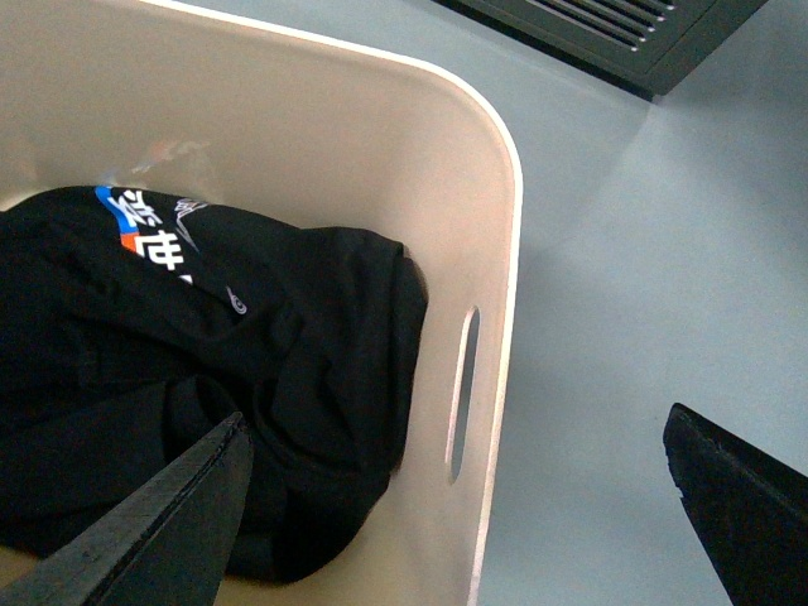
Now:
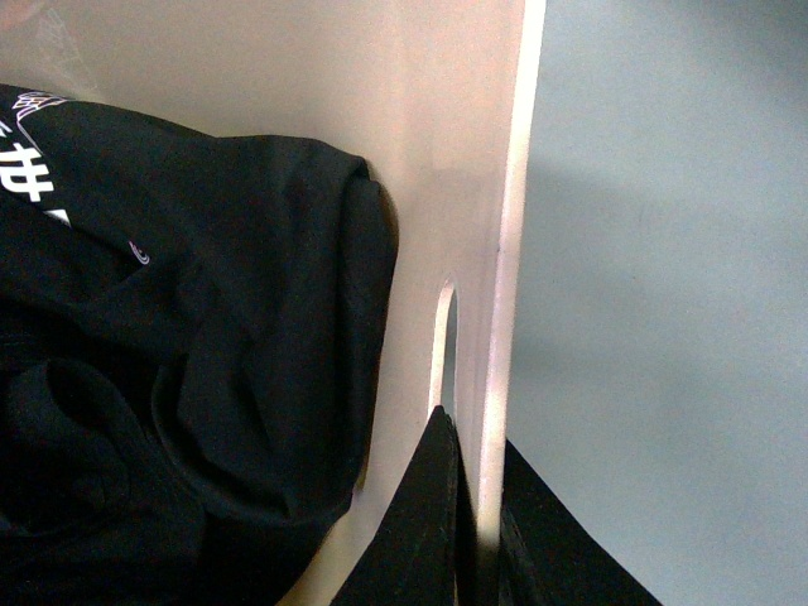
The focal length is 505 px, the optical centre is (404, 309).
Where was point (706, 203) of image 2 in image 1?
[760, 367]
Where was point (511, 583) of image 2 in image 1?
on the gripper
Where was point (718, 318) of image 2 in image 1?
hidden
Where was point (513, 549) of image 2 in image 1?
on the gripper
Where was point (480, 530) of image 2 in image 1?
on the gripper
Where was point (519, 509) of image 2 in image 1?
on the gripper
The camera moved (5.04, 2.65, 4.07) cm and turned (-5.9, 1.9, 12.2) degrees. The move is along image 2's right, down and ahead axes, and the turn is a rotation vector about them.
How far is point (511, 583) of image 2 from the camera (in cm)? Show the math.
In image 1: it moves with the camera, so can't triangulate
Estimated depth ≈ 6.8 cm
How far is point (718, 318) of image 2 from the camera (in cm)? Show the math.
In image 1: hidden, so can't triangulate
Estimated depth ≈ 39.2 cm
